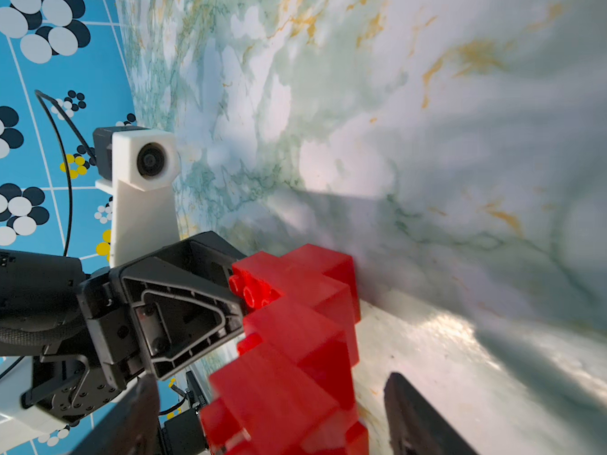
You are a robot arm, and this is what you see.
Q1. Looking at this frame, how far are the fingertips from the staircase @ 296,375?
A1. 1.4 centimetres.

